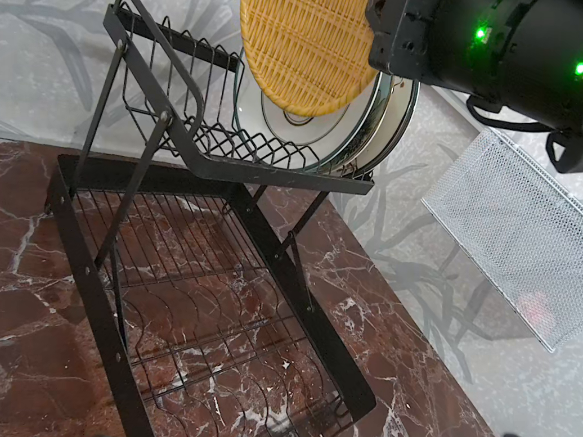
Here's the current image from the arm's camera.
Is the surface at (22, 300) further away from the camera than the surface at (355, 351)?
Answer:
No.
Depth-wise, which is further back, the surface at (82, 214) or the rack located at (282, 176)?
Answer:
The surface at (82, 214).
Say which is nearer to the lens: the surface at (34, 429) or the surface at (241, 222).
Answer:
The surface at (34, 429).
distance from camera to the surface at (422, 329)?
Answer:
86.4 cm.
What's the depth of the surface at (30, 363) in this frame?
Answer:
35.7 cm.
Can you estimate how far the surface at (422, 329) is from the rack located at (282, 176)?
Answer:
66.9 cm.
